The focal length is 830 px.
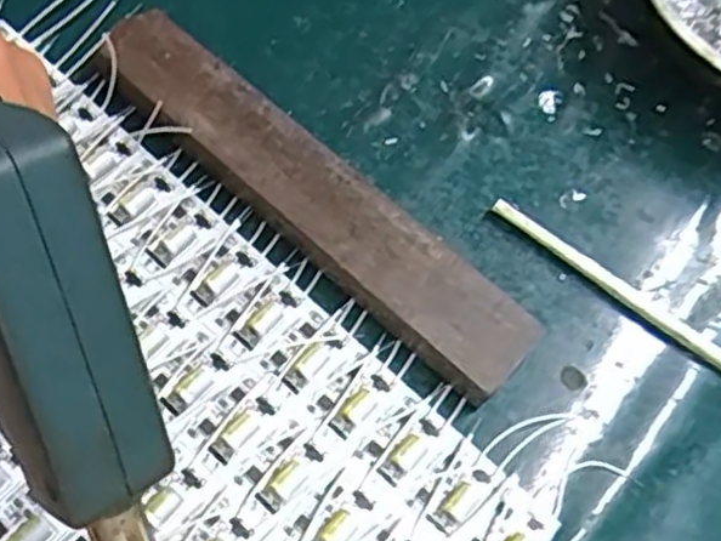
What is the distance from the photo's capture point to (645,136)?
0.36 m

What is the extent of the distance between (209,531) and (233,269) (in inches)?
3.71

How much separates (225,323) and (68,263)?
14.5cm

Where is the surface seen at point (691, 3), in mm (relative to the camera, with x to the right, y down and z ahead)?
(147, -120, 393)

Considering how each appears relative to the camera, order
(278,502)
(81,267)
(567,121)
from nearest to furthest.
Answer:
(81,267) < (278,502) < (567,121)

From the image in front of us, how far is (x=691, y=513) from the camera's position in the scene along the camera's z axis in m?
0.29

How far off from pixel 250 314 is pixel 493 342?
85 mm

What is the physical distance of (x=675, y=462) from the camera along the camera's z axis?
0.30 m

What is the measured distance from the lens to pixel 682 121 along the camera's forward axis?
0.36 meters

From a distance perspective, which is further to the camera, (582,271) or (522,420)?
(582,271)

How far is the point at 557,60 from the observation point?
37.6 centimetres

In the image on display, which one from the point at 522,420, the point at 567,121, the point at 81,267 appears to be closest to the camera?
the point at 81,267

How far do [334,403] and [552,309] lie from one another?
9.1 centimetres

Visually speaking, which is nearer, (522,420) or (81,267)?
(81,267)

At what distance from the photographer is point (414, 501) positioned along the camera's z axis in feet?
0.91

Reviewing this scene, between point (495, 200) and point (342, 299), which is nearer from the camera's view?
point (342, 299)

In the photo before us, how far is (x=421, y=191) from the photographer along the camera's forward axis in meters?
0.34

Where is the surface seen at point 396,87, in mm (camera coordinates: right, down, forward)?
(14, -77, 358)

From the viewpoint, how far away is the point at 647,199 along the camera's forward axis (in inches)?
13.65

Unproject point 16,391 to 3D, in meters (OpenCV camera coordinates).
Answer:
(-0.066, 0.023, 0.154)

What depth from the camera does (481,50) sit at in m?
0.37

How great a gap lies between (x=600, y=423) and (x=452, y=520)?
6.6 cm

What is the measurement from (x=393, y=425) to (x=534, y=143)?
0.14 meters
